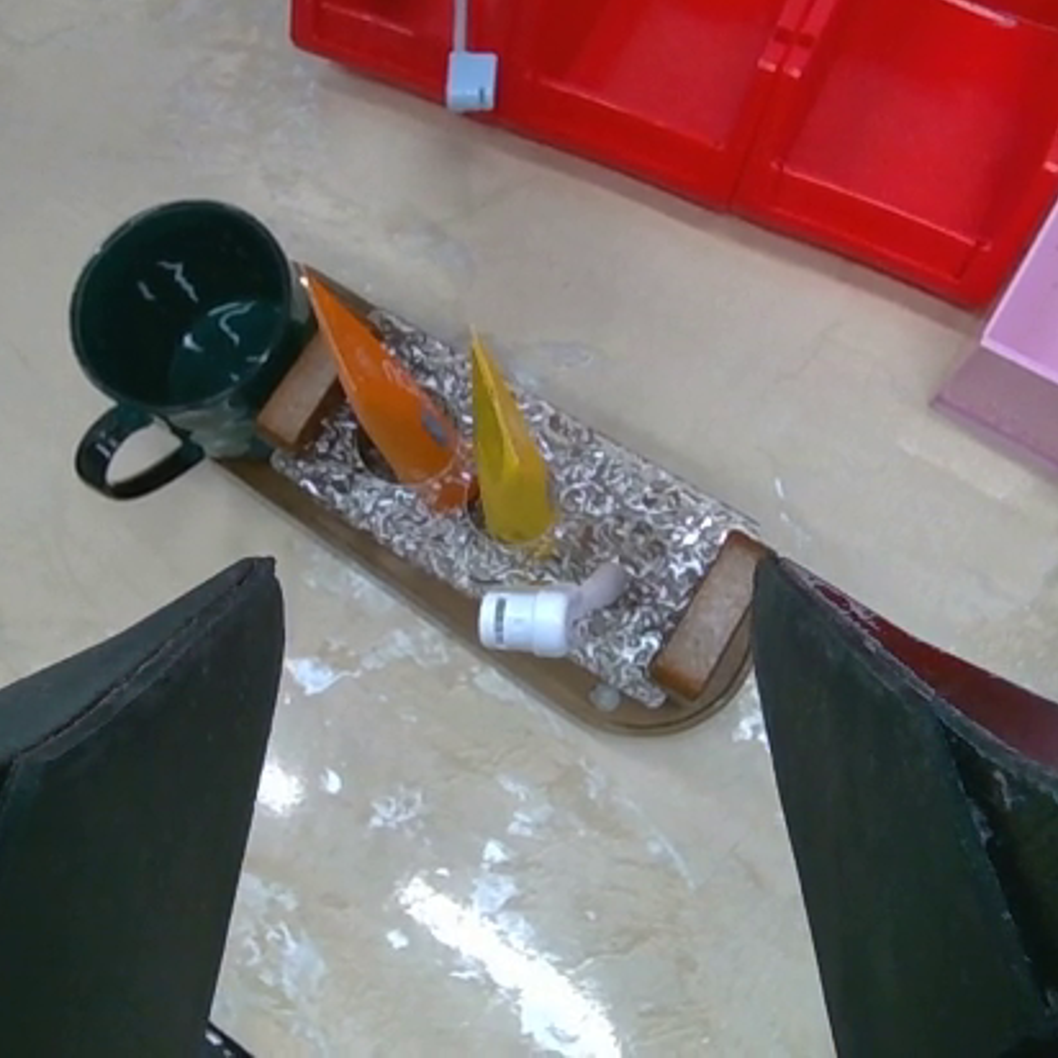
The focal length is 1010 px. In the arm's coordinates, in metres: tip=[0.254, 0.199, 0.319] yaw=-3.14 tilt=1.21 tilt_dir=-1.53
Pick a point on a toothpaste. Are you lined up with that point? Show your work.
Toothpaste: pixel (381, 396)
Where the gripper would land, going straight down: (597, 719)
Gap right in the image ≈ -0.058 m
Gap up in the image ≈ 0.086 m
Image right, in the arm's axes = (cos(yaw), sin(yaw)) = (cos(-3.14), sin(-3.14)) = (-1.000, -0.002)
Image up, in the arm's axes = (-sin(yaw), cos(yaw)) = (0.002, -1.000)
Move = gap right * image right + gap up * image up = -0.058 * (-1.000, -0.002) + 0.086 * (0.002, -1.000) = (0.058, -0.086) m
Goal = tip + move = (0.254, 0.199) + (0.058, -0.086) = (0.312, 0.113) m
Length of the move = sqrt(0.058^2 + (-0.086)^2) = 0.104 m
Lined up (within 0.02 m)? 0.104 >= 0.02, so no
